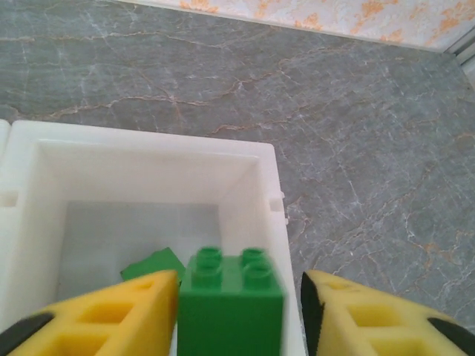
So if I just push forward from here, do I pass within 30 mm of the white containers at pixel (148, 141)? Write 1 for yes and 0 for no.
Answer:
0
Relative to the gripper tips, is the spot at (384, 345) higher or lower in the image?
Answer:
lower
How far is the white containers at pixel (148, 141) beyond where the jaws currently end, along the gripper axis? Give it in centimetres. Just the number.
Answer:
5.9
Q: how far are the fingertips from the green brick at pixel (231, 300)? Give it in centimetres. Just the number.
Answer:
1.5
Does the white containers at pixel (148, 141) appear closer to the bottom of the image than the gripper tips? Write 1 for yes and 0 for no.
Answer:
0
